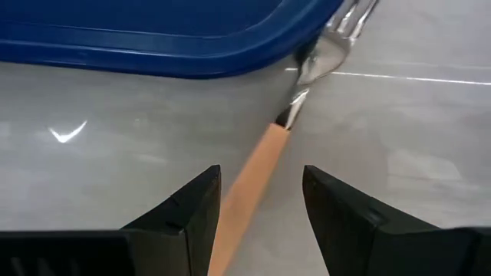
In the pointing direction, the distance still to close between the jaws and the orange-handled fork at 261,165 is 15 millimetres.
